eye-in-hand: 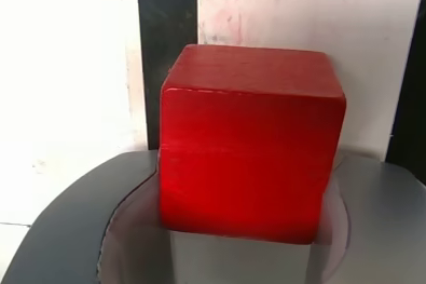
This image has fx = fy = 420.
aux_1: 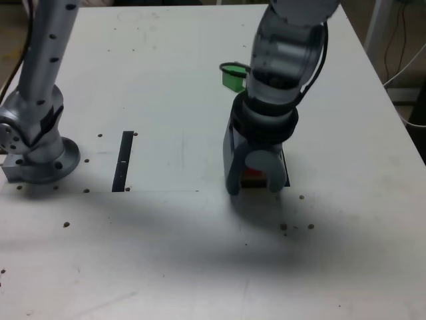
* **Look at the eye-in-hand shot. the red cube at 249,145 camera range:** 96 millimetres
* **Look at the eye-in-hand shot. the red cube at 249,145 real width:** 40 millimetres
